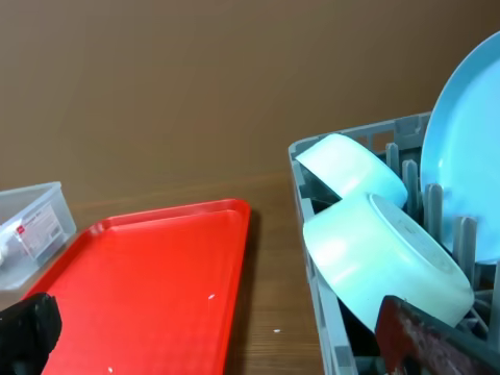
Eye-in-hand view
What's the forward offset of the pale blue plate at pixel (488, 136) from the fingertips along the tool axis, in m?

~0.235 meters

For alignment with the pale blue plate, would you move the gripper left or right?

right

